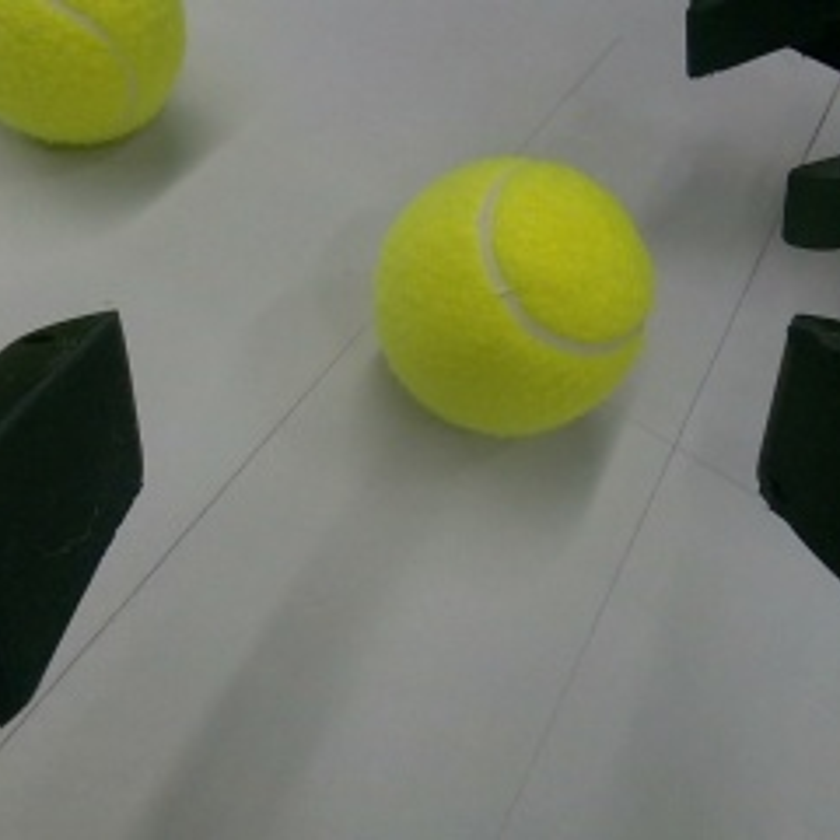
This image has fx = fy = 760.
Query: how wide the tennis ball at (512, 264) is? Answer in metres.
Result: 0.062 m.
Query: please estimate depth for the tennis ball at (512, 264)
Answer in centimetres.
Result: 15.8 cm.
